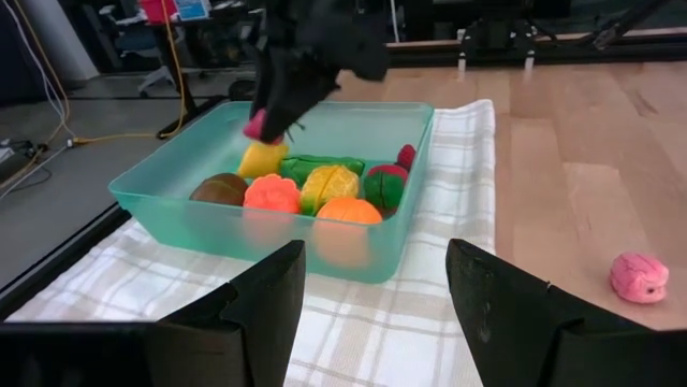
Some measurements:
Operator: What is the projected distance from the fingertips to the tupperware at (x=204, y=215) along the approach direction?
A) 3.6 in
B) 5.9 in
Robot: B)
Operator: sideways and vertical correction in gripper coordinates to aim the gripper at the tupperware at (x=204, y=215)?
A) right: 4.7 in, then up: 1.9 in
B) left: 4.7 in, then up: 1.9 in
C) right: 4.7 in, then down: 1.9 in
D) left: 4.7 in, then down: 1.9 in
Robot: D)
